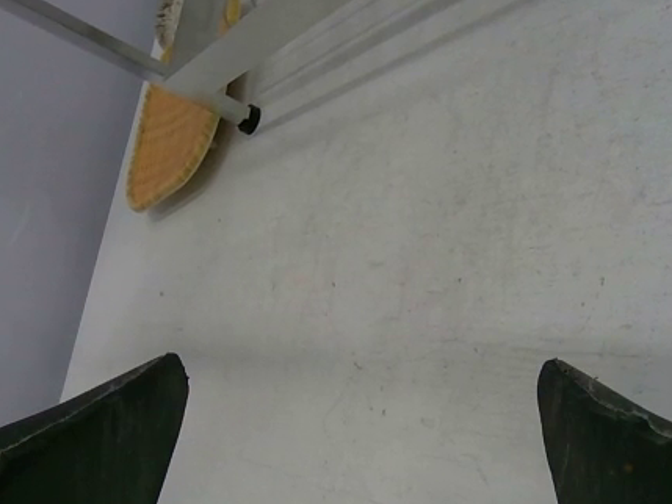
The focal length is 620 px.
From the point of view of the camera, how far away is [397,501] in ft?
0.854

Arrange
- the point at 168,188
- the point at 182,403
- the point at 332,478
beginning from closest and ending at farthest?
the point at 182,403
the point at 332,478
the point at 168,188

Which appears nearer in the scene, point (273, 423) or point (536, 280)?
point (536, 280)

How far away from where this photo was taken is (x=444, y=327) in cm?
27.1

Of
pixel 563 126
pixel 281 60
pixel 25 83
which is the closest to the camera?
pixel 563 126

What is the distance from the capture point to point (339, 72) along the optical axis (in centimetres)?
41.8

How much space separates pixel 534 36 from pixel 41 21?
1.049 ft

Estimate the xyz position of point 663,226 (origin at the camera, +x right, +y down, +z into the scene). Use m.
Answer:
(0.112, -0.009, 0.202)

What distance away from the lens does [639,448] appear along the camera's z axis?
8.7cm

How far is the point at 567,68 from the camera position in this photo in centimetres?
25.9

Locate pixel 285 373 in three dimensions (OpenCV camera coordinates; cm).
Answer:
(-2.9, 7.2, 36.4)

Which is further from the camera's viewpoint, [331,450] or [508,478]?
[331,450]

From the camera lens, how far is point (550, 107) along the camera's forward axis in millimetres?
259

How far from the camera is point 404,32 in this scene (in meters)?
0.369

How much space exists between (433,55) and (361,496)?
0.763 ft

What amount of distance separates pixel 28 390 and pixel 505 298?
693 mm

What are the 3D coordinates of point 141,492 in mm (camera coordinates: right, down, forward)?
(-40, 49, 125)

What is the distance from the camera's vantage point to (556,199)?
0.793 feet

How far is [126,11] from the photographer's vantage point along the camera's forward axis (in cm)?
89.4

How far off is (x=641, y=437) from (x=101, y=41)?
440 mm

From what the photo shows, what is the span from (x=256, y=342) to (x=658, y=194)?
0.877ft

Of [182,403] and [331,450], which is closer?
[182,403]

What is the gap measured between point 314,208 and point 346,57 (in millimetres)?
106
